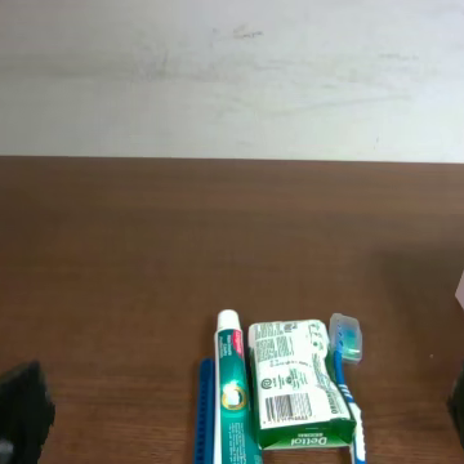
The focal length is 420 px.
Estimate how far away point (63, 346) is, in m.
0.32
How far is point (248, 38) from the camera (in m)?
0.54
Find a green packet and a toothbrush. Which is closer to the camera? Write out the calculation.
Green packet: pixel (303, 419), depth ≈ 23.4 cm
Toothbrush: pixel (344, 326), depth ≈ 32.0 cm
Compare the depths: 23.4 < 32.0
Closer: green packet
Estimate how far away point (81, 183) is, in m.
0.56
